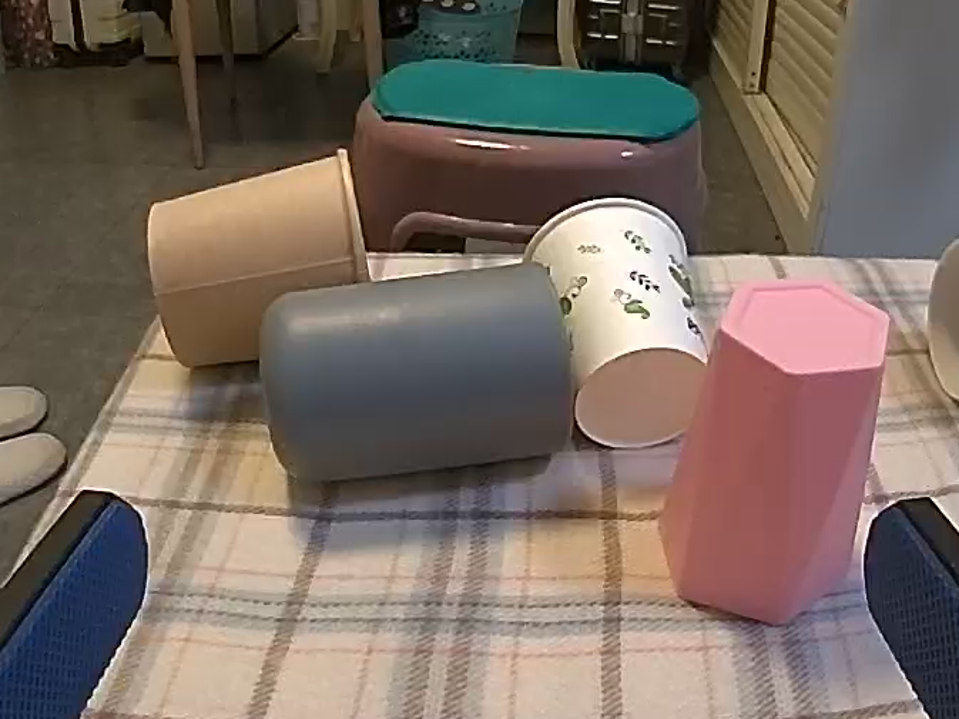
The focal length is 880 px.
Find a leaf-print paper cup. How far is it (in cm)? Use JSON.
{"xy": [630, 318], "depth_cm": 31.6}
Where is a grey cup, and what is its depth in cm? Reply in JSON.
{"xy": [413, 372], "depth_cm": 28.7}
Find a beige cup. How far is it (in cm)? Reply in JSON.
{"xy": [251, 275], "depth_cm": 33.8}
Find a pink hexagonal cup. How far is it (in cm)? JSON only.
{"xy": [777, 447], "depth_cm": 23.0}
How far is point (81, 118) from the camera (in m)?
2.159
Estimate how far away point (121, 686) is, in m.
0.225
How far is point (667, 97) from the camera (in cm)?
83.4
